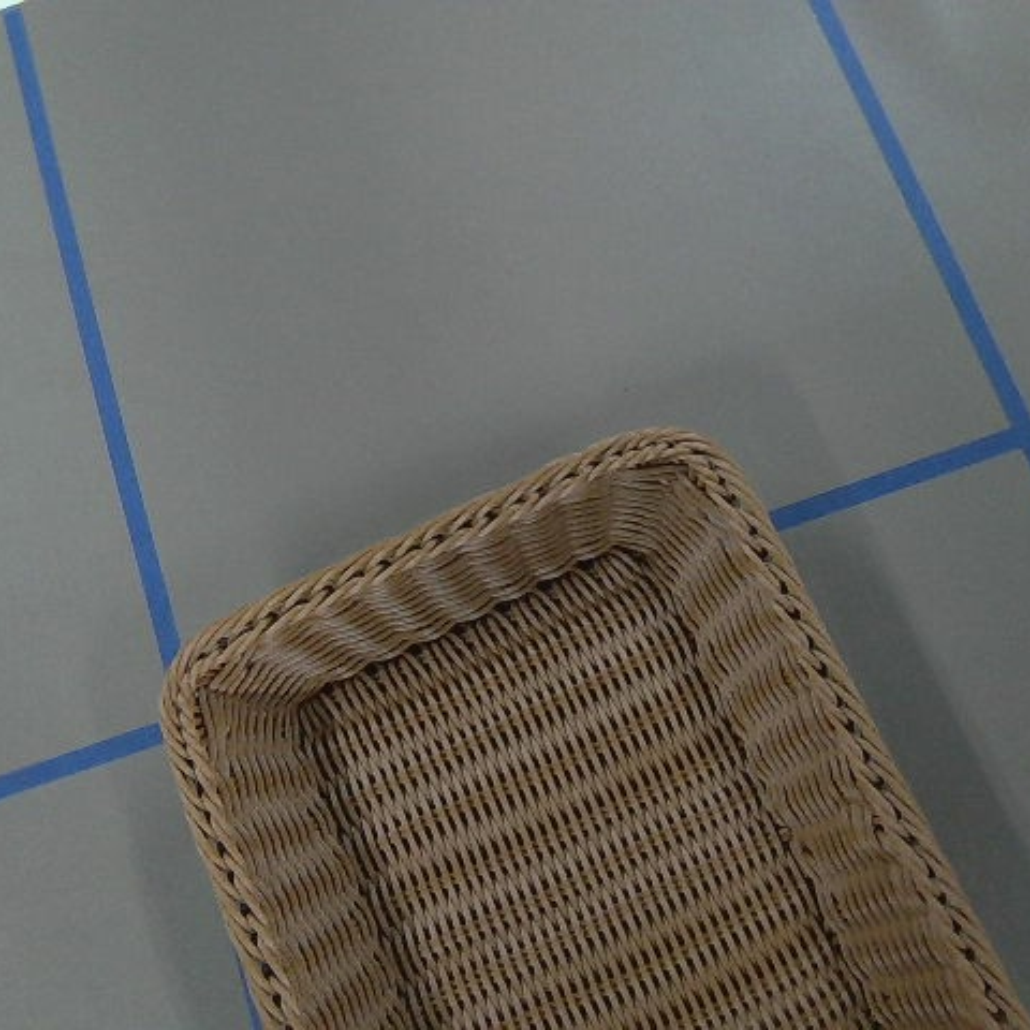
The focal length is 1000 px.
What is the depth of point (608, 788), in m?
0.420
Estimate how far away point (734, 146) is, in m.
0.492
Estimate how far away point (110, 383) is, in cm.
48.6
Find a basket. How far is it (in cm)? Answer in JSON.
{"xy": [543, 762], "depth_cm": 42.3}
